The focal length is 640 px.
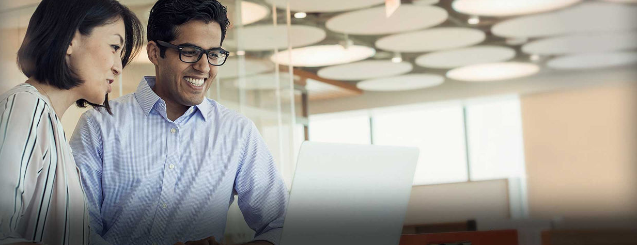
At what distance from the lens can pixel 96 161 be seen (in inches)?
59.0

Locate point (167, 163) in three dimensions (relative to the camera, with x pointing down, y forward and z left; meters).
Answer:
(0.10, 1.55, 0.37)

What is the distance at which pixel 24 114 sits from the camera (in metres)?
1.09

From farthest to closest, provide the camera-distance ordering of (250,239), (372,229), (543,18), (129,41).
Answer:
(543,18) → (250,239) → (129,41) → (372,229)

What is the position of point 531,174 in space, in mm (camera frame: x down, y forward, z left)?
(882, 10779, -3597)

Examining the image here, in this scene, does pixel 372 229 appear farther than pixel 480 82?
No

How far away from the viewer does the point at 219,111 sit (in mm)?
1705

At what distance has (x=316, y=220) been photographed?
1.00 metres

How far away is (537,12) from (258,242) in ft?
17.9

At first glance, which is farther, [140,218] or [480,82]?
[480,82]

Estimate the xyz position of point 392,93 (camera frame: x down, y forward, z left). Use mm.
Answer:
(-534, 11558, -1339)

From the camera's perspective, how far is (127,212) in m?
1.50

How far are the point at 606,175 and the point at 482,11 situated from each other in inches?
258

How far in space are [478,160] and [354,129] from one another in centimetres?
267

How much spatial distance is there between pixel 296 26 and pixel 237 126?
4.73 m

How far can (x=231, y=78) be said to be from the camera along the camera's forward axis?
4109mm

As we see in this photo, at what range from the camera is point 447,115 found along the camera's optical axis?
37.7ft

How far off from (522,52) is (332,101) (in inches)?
184

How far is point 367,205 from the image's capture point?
1.05 m

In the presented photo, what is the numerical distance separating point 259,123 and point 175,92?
2.79m

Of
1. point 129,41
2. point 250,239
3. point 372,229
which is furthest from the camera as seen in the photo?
point 250,239

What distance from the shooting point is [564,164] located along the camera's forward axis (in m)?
10.4

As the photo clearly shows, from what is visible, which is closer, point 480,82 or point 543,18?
point 543,18
